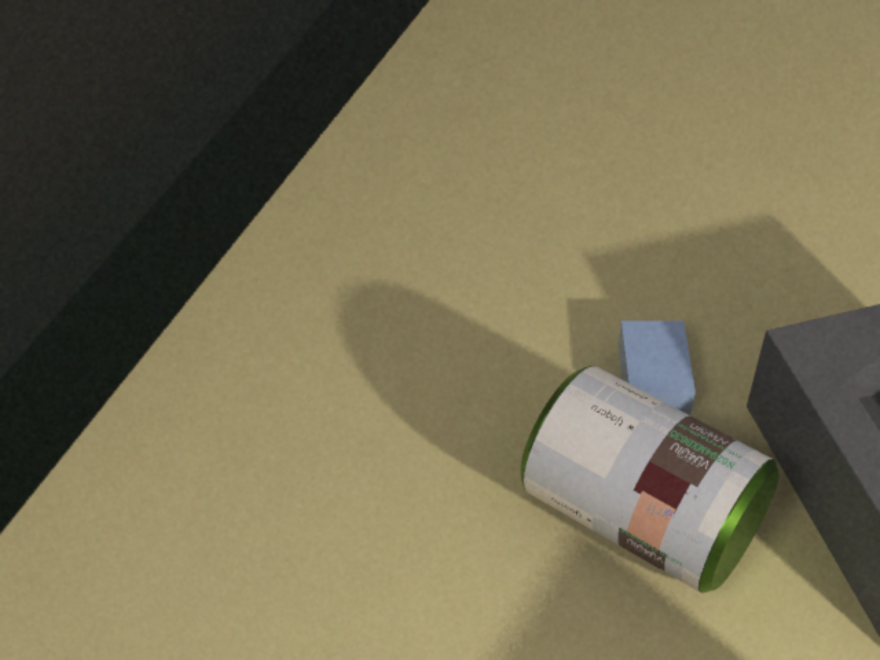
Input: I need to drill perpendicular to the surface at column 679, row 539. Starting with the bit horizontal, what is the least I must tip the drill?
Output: 24°
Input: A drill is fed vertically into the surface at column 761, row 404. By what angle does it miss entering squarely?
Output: 90°
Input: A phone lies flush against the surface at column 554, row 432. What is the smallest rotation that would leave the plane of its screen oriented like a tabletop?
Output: 40°
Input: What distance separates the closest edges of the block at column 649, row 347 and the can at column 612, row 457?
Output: 0.020 m
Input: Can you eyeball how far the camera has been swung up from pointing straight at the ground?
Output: 42°
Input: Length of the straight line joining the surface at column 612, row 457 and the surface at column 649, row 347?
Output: 0.126 m
